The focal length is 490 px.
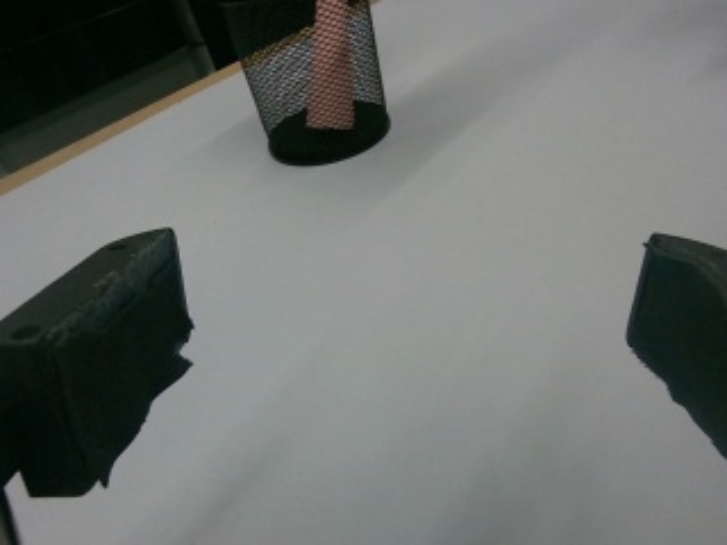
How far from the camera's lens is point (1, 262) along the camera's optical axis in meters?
0.293

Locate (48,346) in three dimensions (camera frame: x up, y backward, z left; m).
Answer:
(-0.010, -0.064, 0.041)

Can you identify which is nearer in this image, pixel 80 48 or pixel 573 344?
pixel 573 344

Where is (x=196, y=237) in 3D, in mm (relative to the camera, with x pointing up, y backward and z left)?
(19, -271, 91)

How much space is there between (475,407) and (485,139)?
18.3cm

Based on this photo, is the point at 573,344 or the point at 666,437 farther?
the point at 573,344

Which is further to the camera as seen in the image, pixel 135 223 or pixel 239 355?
pixel 135 223

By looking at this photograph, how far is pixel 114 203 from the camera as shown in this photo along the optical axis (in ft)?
1.059

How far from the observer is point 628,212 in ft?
0.714

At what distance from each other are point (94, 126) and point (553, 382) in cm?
177.2

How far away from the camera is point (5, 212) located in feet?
1.138

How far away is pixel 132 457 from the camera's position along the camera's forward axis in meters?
0.170

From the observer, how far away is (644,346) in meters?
0.085

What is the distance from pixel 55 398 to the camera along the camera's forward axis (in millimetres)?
65

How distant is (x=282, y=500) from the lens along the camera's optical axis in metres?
0.148

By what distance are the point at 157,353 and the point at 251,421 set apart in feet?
0.301

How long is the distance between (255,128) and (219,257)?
15.8 centimetres

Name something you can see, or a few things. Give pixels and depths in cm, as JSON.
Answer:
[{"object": "pink handle", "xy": [330, 69], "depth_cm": 27.4}]
